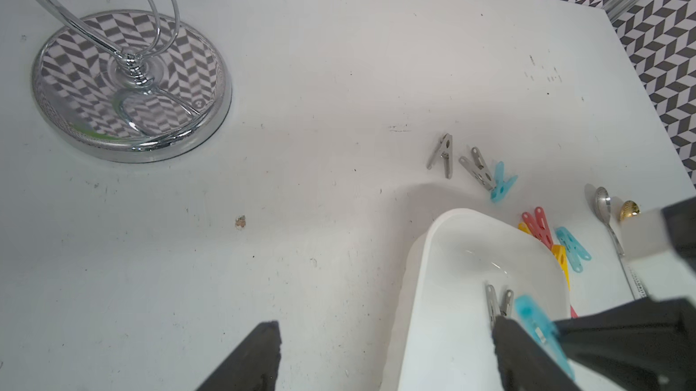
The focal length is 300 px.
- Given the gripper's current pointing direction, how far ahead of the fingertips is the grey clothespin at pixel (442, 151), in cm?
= 28.8
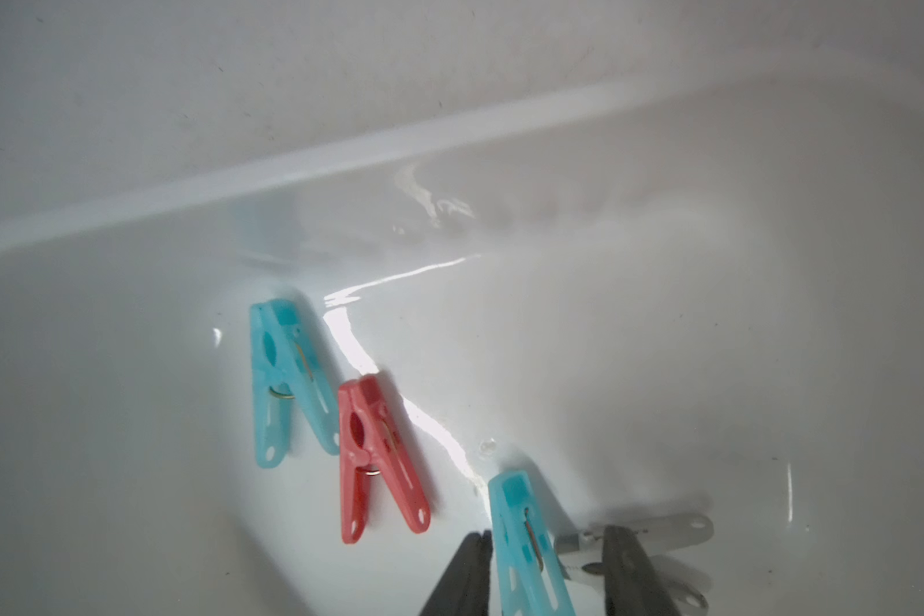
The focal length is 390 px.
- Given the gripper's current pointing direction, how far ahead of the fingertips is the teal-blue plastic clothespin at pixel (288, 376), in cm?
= 5.1
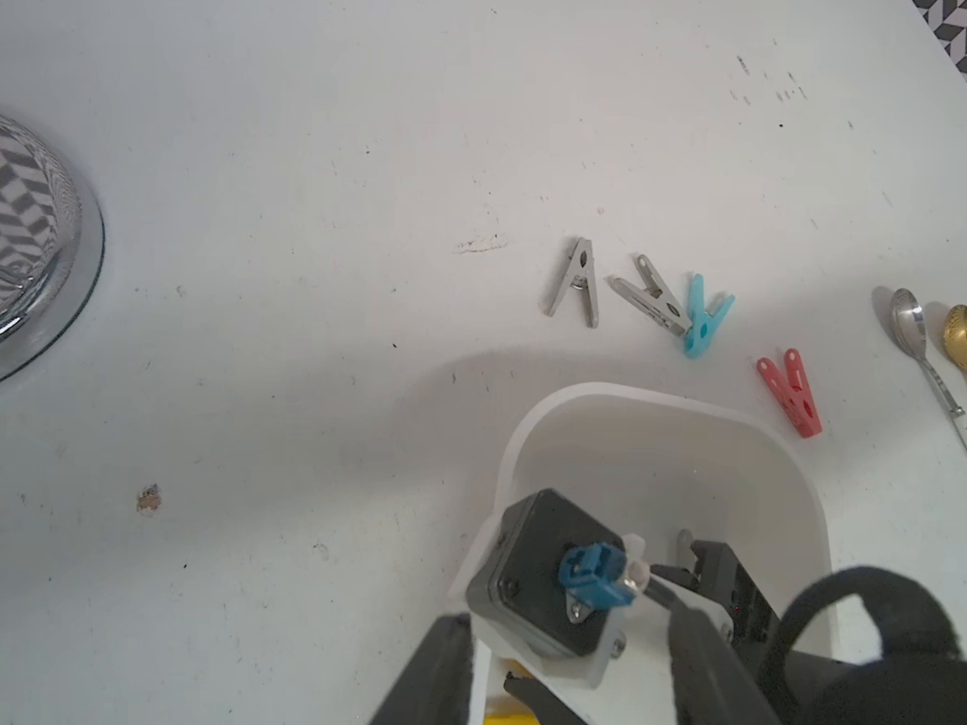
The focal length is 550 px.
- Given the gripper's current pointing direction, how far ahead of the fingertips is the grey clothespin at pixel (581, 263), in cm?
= 27.6
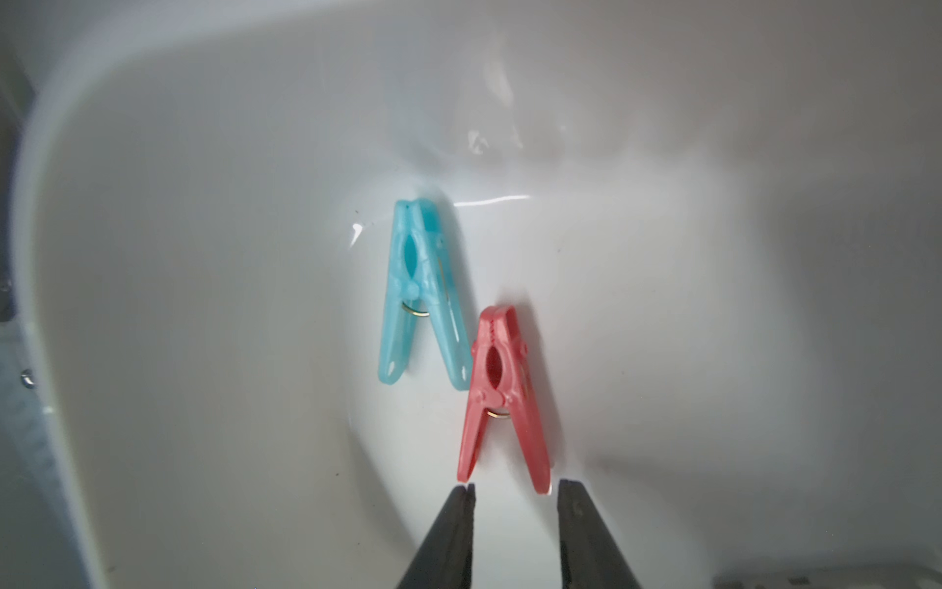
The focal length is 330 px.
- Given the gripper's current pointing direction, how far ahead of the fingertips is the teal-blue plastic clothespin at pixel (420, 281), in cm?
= 3.0
